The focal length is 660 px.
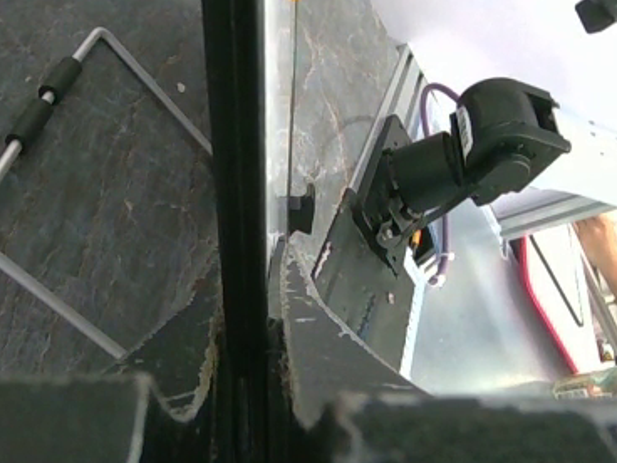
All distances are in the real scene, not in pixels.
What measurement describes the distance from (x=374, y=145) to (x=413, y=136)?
0.13 meters

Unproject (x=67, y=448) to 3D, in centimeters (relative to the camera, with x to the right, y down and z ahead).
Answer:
(-1.2, 1.0, 3.2)

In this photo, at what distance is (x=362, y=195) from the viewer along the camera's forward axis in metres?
0.55

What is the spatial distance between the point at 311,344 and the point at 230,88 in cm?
3.9

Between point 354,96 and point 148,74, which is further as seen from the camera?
point 354,96

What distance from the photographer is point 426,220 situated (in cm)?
59.0

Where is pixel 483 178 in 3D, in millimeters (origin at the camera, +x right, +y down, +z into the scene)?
(139, -43, 534)

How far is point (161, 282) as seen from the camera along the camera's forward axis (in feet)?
1.03

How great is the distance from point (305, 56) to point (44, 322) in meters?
0.37

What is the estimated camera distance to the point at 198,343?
0.09 meters

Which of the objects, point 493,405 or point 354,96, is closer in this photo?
point 493,405

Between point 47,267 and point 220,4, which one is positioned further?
point 47,267

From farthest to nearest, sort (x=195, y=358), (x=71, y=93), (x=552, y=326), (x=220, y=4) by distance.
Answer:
1. (x=552, y=326)
2. (x=71, y=93)
3. (x=195, y=358)
4. (x=220, y=4)

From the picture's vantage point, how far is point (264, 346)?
0.09m

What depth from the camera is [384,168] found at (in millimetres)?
581

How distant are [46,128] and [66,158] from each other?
0.051 ft

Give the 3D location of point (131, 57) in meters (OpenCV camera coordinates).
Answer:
(-0.094, -0.093, 0.339)

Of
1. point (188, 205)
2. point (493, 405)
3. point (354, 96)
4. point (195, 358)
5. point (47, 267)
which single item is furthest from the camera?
point (354, 96)

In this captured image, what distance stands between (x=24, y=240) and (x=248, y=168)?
204 mm

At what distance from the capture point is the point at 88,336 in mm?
264

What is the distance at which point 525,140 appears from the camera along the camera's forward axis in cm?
50.1

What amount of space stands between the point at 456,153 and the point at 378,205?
0.08 metres

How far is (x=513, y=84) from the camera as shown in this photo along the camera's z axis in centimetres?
53.5
